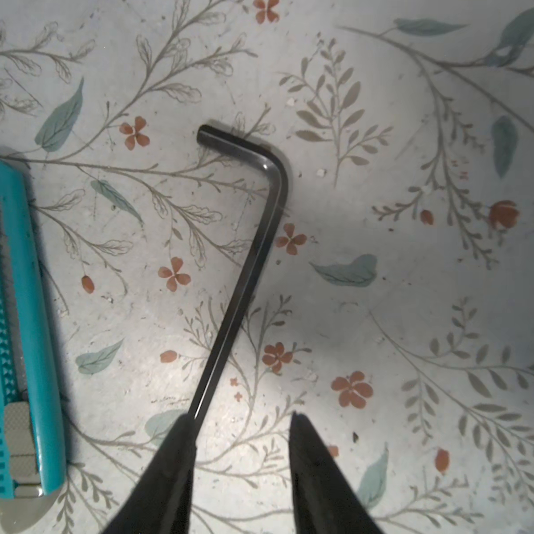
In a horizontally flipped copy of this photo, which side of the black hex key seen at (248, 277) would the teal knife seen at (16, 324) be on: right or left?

right

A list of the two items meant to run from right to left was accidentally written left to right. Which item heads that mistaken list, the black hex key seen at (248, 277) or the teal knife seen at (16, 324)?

the teal knife

